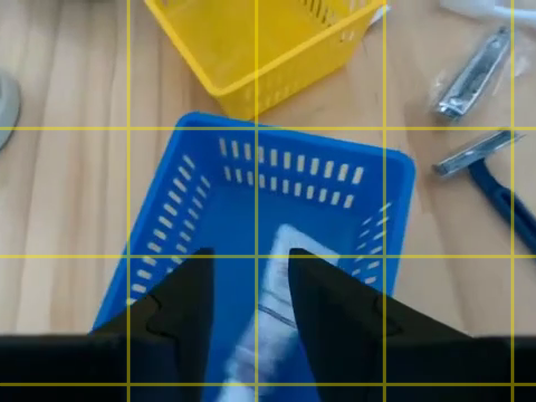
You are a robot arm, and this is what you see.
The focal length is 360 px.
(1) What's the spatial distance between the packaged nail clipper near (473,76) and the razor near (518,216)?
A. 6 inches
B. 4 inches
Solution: B
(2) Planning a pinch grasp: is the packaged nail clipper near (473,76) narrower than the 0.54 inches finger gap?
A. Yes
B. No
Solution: B
